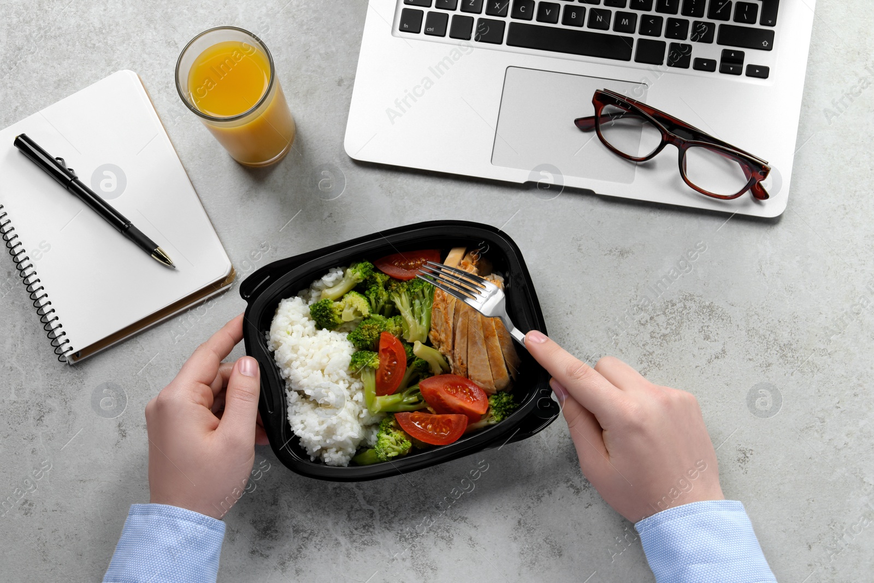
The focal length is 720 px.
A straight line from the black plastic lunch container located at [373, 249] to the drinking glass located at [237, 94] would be 153mm long.
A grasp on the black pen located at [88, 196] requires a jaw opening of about 10mm.
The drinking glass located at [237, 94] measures 62mm across.
